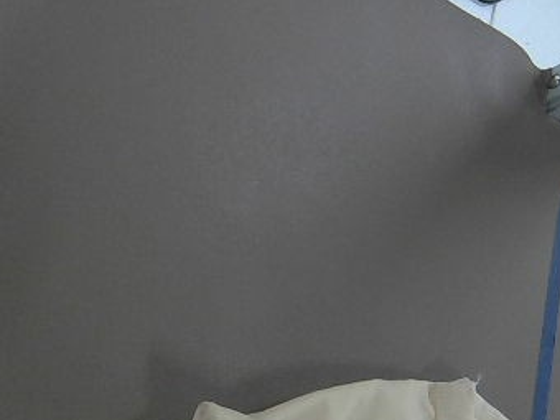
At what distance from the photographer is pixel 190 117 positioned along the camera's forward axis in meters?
0.330

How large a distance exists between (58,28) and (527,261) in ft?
0.884

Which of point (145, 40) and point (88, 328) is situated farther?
point (145, 40)

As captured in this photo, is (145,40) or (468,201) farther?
(468,201)

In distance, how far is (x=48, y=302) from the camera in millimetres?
273

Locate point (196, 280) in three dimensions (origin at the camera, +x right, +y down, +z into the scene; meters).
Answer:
(-0.034, 0.029, 0.309)

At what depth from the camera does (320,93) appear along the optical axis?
0.375 meters

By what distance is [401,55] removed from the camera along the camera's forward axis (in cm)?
41.4

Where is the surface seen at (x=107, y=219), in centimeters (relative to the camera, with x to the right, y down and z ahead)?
(-6.7, 0.4, 29.5)

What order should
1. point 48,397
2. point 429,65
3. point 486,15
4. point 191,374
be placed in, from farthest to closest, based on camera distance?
1. point 486,15
2. point 429,65
3. point 191,374
4. point 48,397

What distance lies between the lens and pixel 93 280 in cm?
28.5

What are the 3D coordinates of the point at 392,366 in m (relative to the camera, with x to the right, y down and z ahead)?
(0.051, 0.072, 0.351)

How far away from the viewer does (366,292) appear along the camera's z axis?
1.163ft

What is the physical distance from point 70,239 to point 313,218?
11.5 centimetres

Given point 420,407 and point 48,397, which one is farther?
point 420,407

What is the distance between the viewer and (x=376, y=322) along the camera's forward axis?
0.353 metres

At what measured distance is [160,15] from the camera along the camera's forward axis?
0.337m

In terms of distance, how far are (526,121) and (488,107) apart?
1.17 inches

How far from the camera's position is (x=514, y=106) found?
452 millimetres

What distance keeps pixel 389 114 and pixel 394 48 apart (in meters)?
0.040

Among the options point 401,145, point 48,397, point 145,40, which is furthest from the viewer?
point 401,145

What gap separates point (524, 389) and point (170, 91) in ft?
0.756

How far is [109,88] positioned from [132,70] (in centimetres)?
1.5
